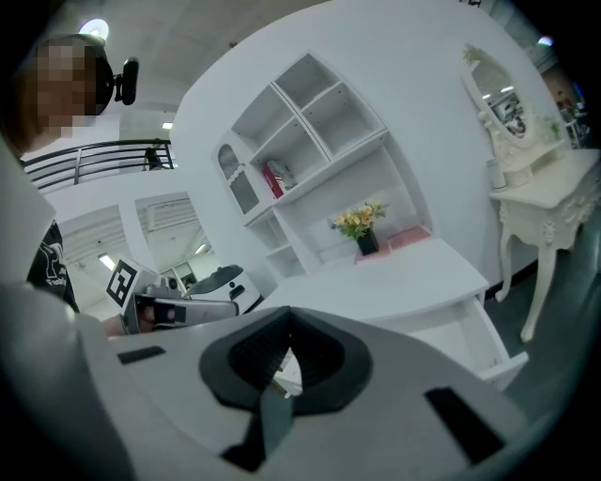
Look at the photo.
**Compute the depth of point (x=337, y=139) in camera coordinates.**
748 millimetres.

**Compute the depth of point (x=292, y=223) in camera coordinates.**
925 millimetres.

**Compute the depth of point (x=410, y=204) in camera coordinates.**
676 millimetres.

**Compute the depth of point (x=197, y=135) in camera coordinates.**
1313 millimetres.

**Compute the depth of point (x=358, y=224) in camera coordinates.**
599 millimetres.

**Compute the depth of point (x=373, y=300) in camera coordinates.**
416 millimetres.

